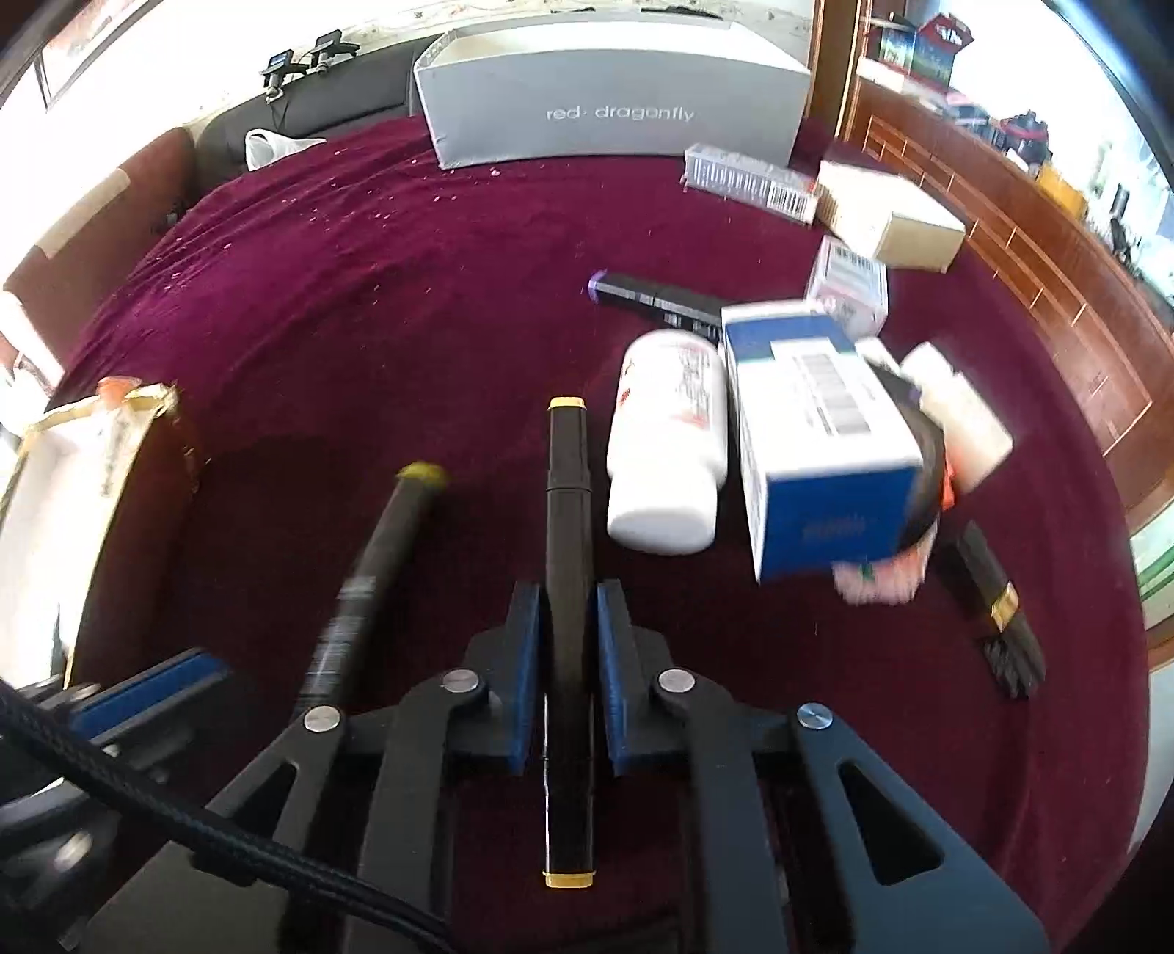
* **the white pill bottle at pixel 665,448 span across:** 3.4 centimetres
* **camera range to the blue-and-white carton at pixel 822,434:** 8.2 centimetres
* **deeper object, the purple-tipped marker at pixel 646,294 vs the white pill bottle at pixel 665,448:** the purple-tipped marker
